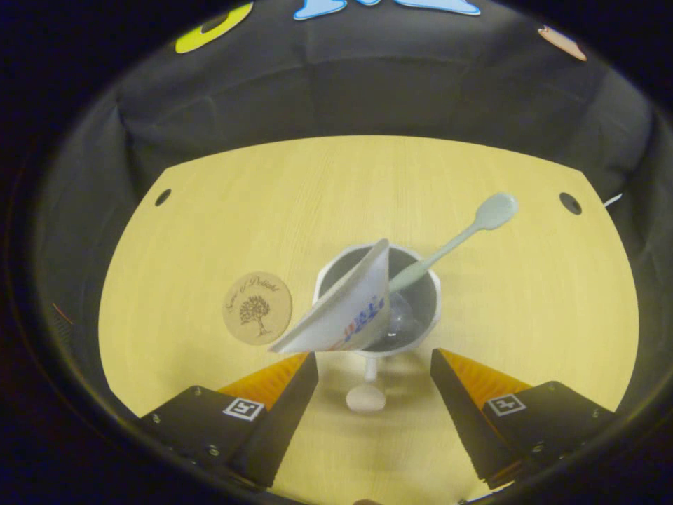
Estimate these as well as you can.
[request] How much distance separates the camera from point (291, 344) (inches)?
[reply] 2 inches
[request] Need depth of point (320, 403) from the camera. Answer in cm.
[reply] 17 centimetres
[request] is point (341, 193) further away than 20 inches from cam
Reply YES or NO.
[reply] NO
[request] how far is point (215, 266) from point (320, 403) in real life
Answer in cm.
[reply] 22 centimetres
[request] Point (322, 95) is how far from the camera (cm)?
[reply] 35 centimetres
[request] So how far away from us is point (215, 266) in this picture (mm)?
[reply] 260 millimetres
